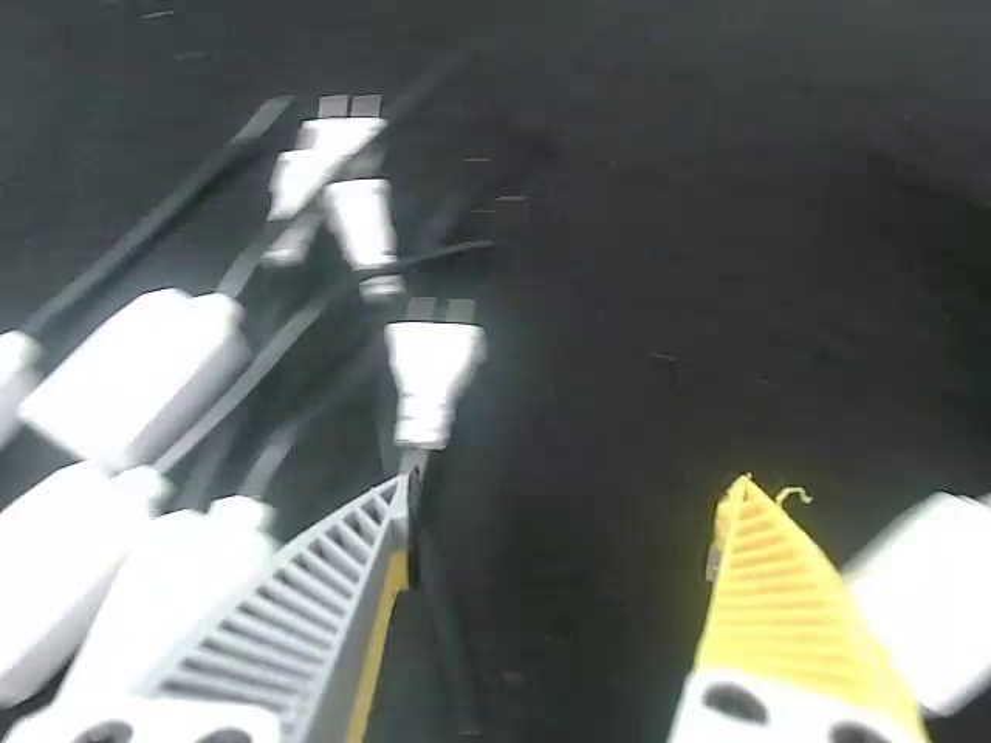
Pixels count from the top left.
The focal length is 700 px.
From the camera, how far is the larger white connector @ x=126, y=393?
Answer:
about 0.19 m
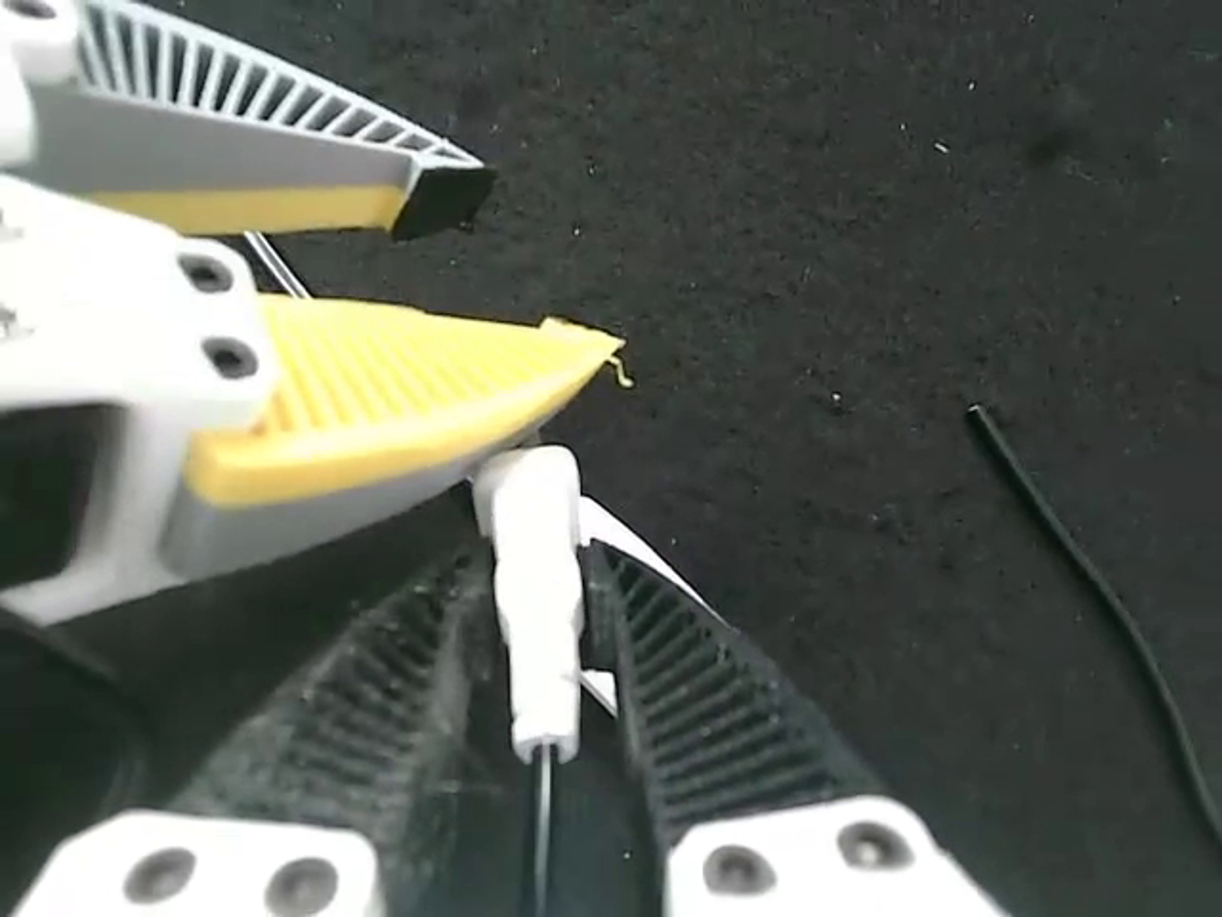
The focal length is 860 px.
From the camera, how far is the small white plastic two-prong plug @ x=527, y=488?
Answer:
about 0.12 m
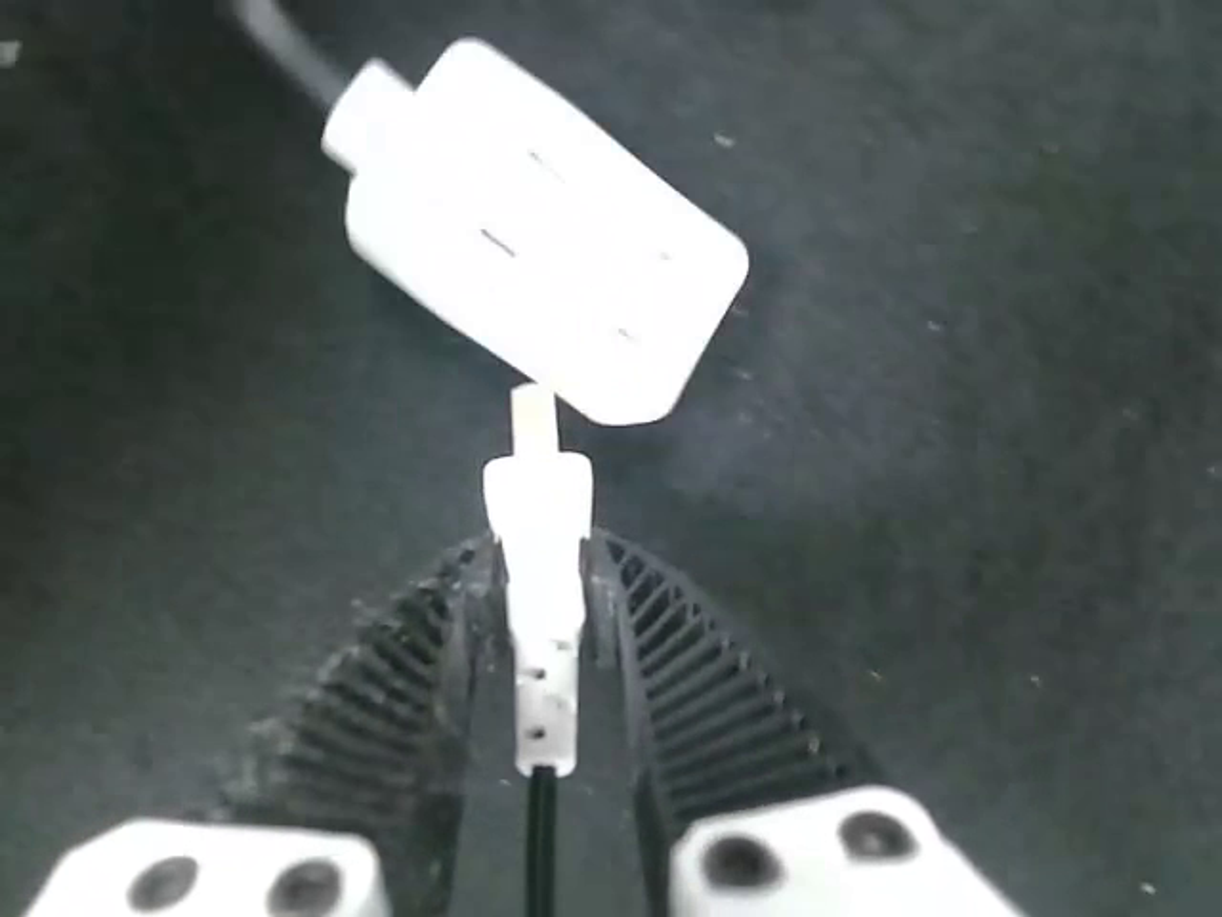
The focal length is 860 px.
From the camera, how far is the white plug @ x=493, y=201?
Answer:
about 0.12 m
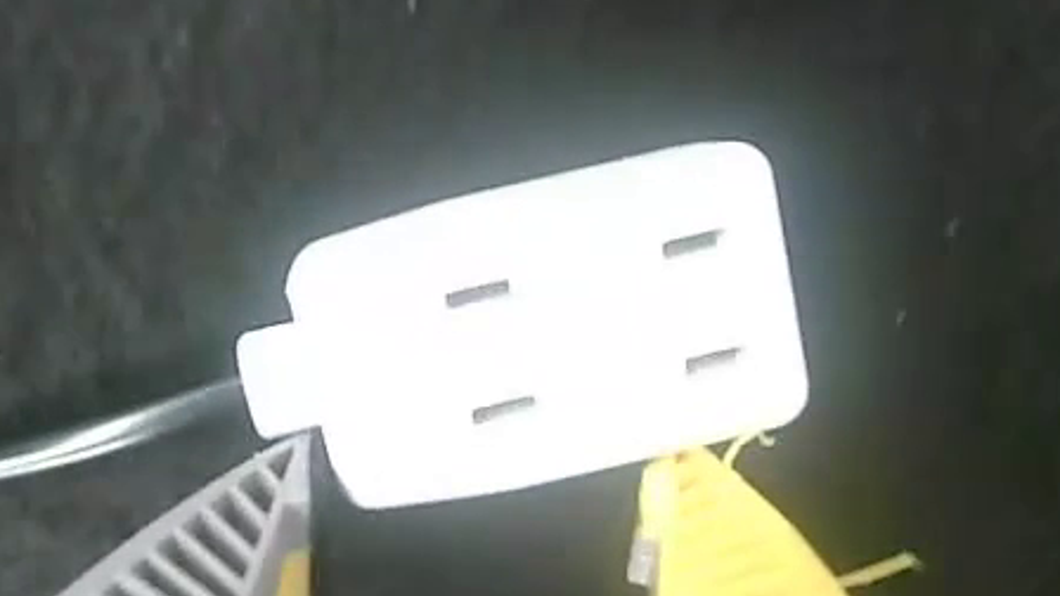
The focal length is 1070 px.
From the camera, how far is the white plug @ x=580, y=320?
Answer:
about 0.11 m
